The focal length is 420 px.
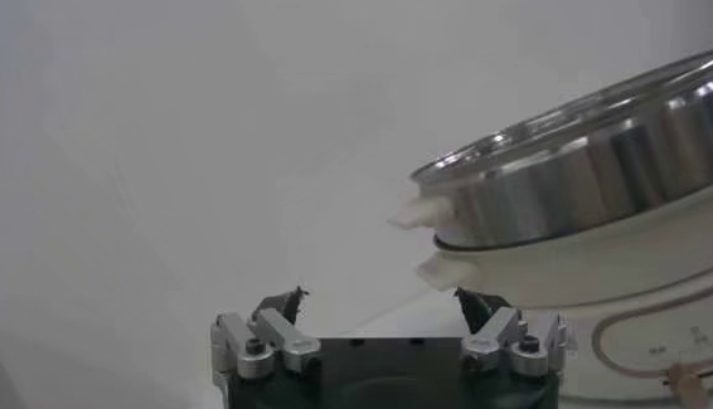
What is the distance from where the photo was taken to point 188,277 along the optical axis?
0.626 m

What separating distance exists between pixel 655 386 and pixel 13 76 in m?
0.784

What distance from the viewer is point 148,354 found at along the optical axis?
2.015ft

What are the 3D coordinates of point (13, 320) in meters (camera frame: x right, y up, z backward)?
(-0.479, -0.161, -0.573)

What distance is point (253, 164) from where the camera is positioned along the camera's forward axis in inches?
25.38

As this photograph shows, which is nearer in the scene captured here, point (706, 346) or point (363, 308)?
point (706, 346)

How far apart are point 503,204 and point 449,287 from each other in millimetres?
90

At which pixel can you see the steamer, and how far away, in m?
(597, 183), 0.274 m

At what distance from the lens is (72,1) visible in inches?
22.48

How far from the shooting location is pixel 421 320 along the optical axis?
0.640 metres

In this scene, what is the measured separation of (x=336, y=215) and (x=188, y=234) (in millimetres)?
230

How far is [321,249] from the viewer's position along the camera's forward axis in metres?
0.678

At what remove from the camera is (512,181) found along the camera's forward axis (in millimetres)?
298

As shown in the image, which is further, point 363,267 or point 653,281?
point 363,267

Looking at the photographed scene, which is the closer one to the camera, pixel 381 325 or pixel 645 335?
pixel 645 335

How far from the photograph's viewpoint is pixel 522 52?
79.6cm

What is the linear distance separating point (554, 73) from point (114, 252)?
32.97 inches

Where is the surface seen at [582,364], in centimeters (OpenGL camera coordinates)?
(16.3, -11.5, -29.7)
